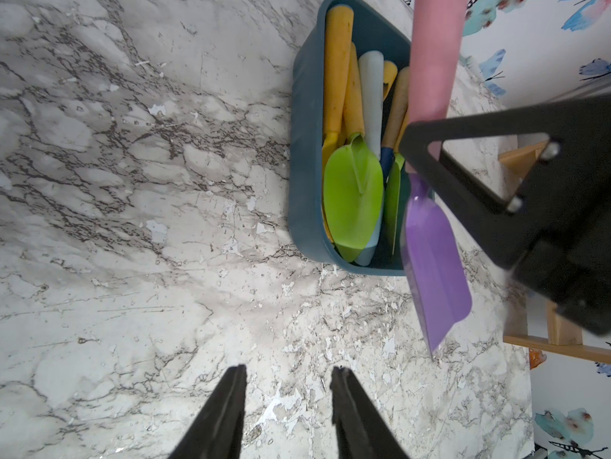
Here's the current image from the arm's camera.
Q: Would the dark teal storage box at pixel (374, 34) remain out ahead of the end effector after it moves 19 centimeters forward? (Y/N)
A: Y
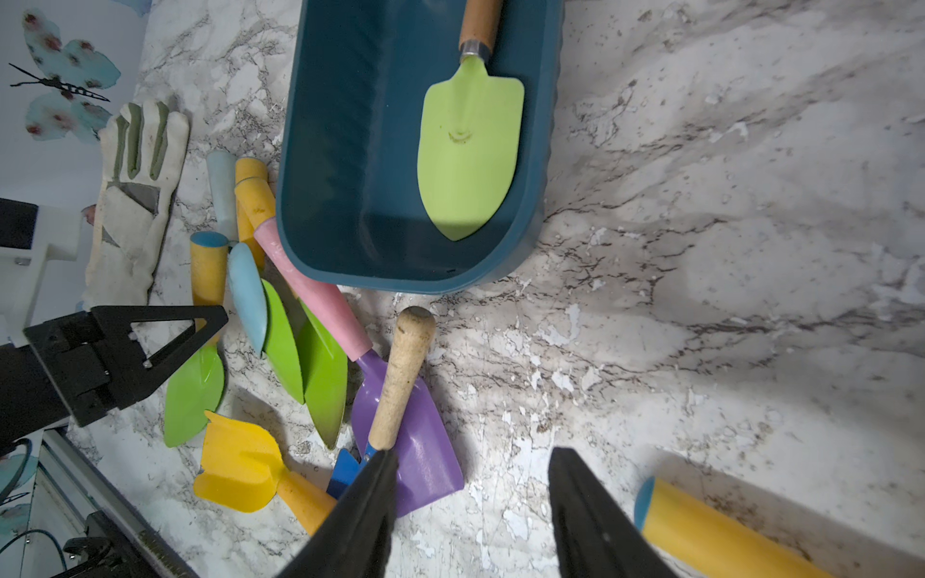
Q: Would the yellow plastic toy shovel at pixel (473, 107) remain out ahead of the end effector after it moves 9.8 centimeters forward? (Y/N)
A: Y
